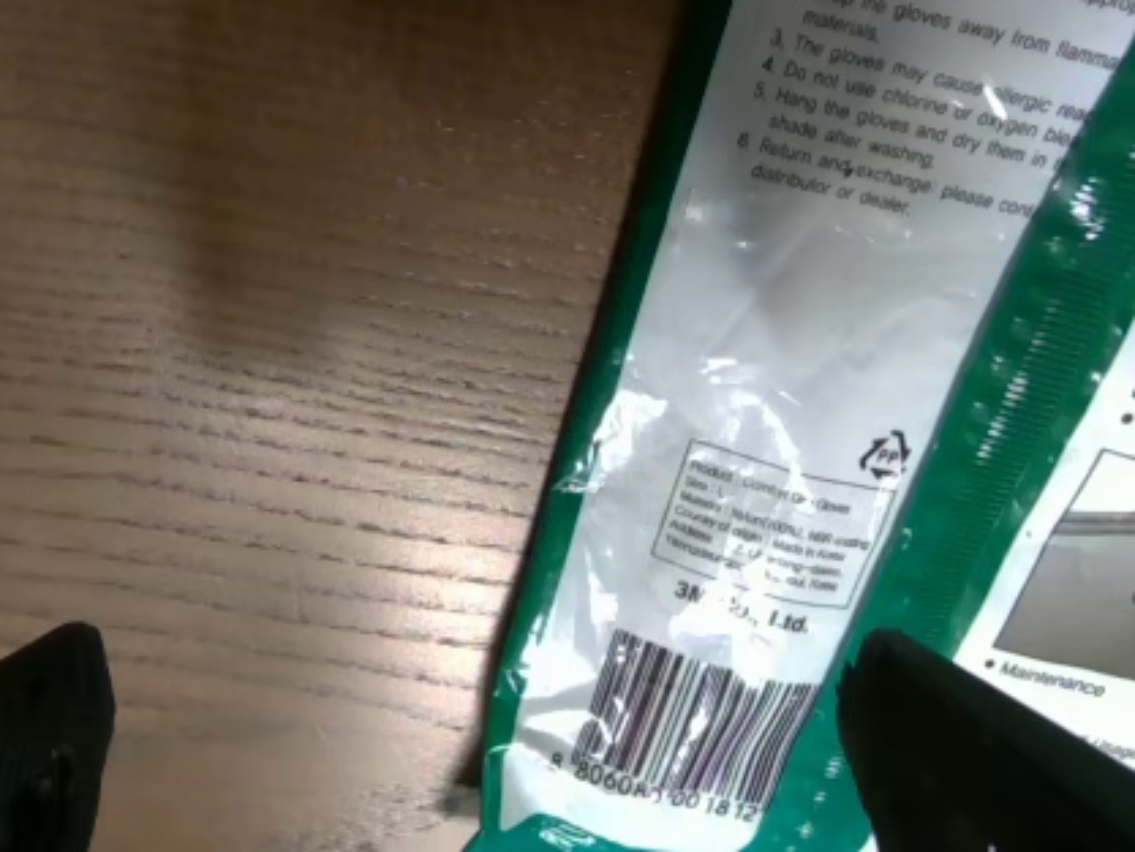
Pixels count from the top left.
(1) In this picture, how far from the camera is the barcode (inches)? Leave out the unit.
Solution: 6.0
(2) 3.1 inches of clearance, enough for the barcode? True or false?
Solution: true
